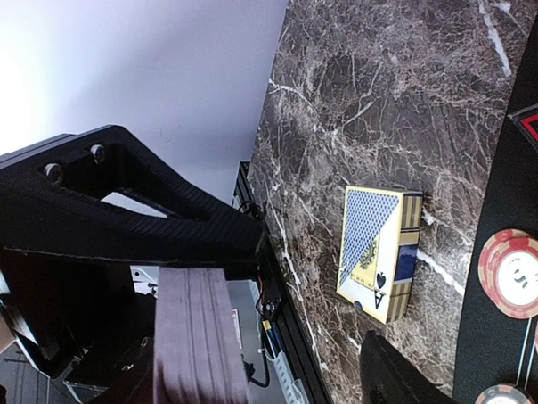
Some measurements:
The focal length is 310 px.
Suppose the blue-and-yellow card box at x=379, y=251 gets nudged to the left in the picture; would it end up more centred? Yes.
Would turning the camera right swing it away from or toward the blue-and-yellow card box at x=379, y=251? Toward.
